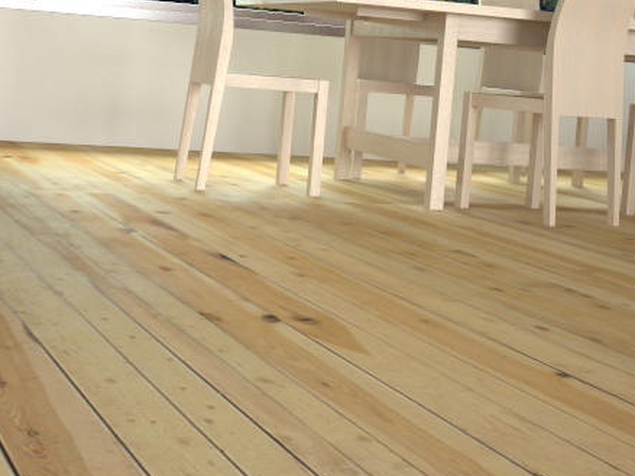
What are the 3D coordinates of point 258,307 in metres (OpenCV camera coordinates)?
(-0.12, 0.14, 2.67)

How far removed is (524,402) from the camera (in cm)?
211

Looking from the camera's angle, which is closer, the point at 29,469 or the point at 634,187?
the point at 29,469

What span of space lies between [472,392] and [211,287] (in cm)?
86

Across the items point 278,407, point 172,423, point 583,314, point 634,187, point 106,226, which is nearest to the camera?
point 172,423

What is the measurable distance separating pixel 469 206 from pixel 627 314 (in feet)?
6.66

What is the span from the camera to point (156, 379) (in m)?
2.03

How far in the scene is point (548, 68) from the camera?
4534mm

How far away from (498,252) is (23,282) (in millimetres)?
1585

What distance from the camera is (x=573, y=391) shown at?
2.22 meters

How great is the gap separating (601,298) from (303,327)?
0.96m

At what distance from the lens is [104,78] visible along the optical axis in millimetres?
6251

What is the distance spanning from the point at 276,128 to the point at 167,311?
4182 millimetres

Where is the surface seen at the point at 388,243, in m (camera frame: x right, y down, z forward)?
(0.20, 0.01, 3.77)

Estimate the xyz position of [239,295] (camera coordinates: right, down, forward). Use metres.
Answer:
(-0.17, 0.12, 2.77)

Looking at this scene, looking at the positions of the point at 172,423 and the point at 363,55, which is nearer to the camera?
the point at 172,423

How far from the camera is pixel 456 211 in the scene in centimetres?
475

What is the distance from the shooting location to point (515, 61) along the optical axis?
651cm

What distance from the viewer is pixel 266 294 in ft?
9.24

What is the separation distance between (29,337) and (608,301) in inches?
58.8

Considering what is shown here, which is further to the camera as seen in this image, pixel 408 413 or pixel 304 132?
pixel 304 132

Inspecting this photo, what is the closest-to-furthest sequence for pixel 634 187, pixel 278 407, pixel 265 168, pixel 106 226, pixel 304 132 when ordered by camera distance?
pixel 278 407 < pixel 106 226 < pixel 634 187 < pixel 265 168 < pixel 304 132

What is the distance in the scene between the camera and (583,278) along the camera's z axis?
3449mm
